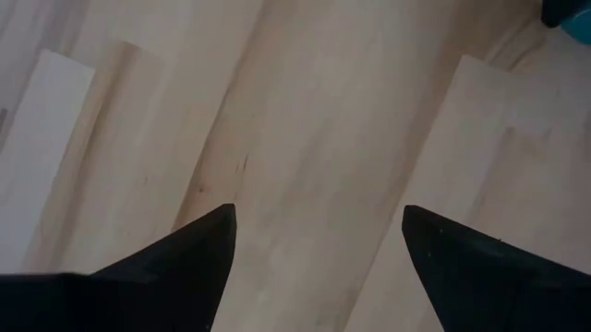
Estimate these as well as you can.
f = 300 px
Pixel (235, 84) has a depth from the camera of 209 millimetres.
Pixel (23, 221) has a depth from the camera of 215 millimetres.
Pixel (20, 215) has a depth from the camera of 215 millimetres.
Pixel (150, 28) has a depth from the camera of 209 millimetres.
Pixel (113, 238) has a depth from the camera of 215 millimetres.
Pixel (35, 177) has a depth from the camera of 214 millimetres.
